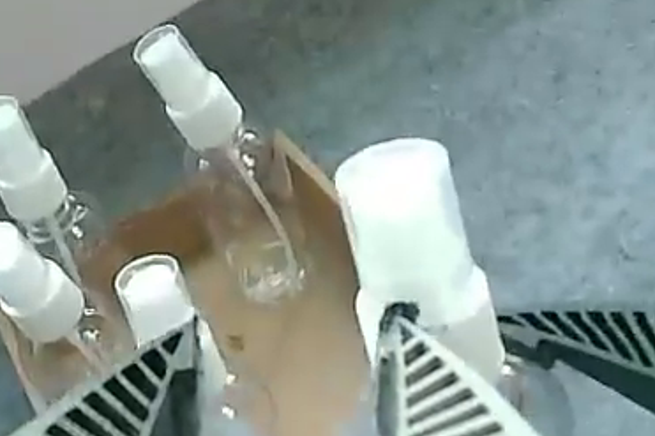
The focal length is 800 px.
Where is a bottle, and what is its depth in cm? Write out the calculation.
Pixel: (240, 173)
Opposite edges: (193, 175), (271, 142)
Size in the image = √((271 − 193)² + (175 − 142)²) = 85 px
True size ≈ 3.5 cm
Distance = focal length × true size ÷ size in the image = 800 × 3.5 ÷ 85 = 32.9 cm
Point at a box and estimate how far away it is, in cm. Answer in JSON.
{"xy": [302, 345], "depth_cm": 34.8}
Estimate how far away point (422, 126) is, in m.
0.405
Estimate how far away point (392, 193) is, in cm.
12.3
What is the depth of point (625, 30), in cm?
40.7
